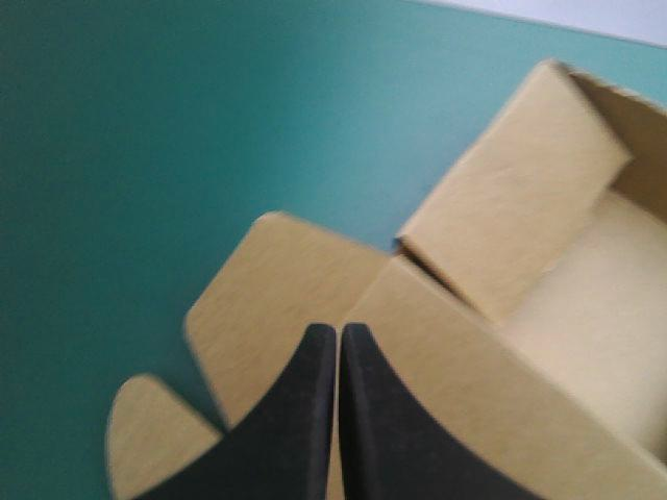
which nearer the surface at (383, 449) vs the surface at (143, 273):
surface at (383, 449)
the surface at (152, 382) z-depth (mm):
392
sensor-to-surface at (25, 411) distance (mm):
408
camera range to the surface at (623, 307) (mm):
414
